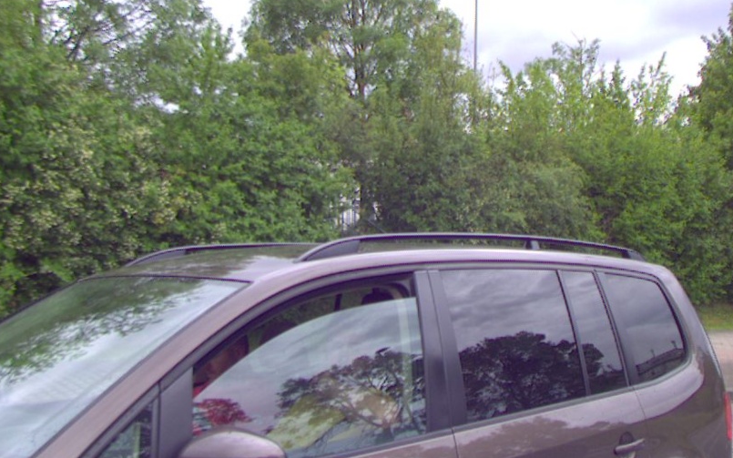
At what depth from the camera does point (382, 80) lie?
63.9 feet

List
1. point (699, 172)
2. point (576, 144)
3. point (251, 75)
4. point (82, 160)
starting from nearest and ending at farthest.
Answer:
point (82, 160)
point (251, 75)
point (576, 144)
point (699, 172)

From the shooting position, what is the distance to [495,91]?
22445mm

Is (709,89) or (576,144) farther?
(709,89)

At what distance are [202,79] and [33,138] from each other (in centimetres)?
345

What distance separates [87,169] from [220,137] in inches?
96.0

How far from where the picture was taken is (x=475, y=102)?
21329mm

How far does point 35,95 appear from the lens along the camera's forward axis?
1431cm

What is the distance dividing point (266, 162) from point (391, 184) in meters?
4.35

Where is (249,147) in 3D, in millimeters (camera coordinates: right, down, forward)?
(-2100, -1405, 16423)

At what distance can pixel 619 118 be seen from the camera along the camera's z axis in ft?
80.3

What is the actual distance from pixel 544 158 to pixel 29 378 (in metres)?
19.7

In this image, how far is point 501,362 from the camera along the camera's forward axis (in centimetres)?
405

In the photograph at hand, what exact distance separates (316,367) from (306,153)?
13870mm

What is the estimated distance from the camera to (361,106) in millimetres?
21938

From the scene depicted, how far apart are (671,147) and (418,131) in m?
8.48

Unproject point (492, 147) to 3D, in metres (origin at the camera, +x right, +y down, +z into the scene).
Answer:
(2.92, -1.82, 20.97)

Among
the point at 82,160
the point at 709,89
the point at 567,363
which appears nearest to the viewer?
the point at 567,363

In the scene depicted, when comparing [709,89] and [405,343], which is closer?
[405,343]

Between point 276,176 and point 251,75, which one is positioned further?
point 251,75

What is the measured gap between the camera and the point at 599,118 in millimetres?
22804

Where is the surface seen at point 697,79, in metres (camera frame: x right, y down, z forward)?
(10.70, -4.64, 29.21)

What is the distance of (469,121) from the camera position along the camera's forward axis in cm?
2193
